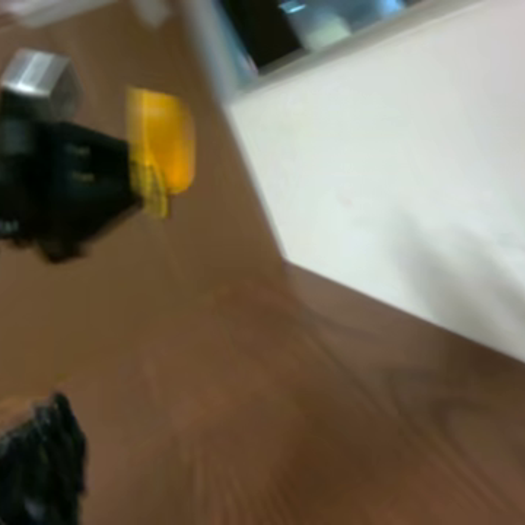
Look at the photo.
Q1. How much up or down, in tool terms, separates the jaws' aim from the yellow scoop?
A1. 2.6 centimetres up

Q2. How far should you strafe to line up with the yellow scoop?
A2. 8.3 centimetres to the left

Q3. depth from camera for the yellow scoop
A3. approx. 27.7 centimetres

